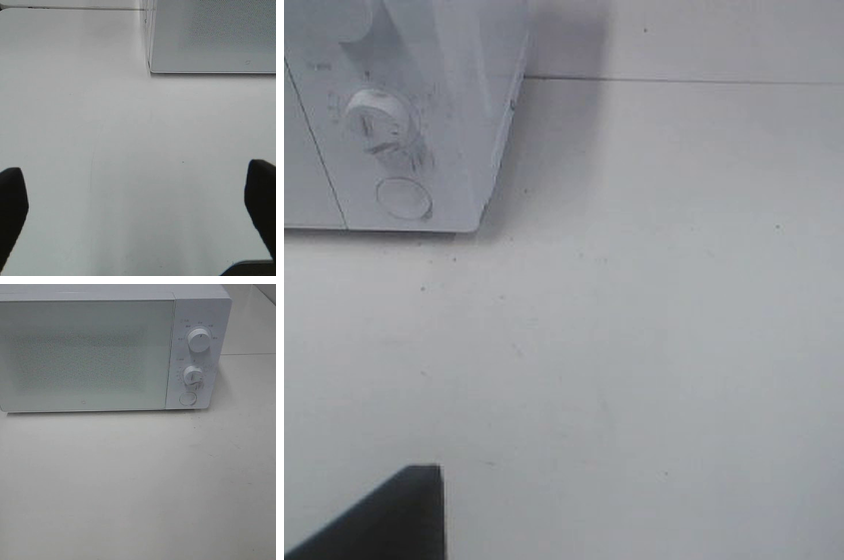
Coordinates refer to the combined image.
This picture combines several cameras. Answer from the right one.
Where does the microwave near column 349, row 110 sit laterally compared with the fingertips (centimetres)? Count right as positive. -17.3
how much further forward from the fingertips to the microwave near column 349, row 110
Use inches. 13.9
